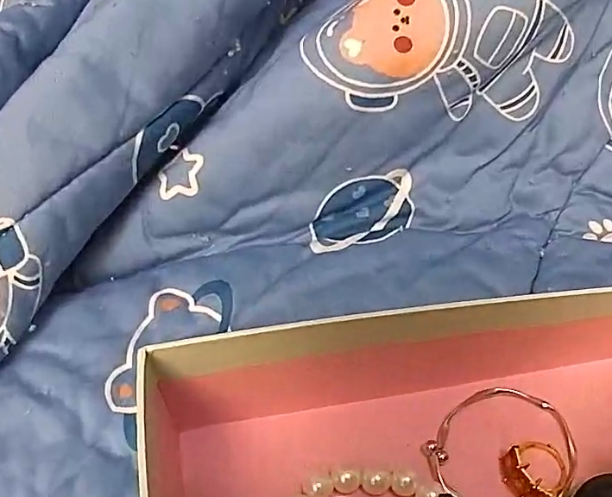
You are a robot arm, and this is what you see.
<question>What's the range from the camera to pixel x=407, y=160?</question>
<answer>Roughly 9.0 inches.</answer>
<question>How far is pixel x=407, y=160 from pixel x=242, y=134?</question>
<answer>Close to 2.9 inches.</answer>
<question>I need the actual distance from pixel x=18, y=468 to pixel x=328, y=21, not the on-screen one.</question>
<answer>Just about 8.0 inches.</answer>
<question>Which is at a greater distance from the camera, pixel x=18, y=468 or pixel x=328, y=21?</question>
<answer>Pixel x=328, y=21 is deeper.</answer>
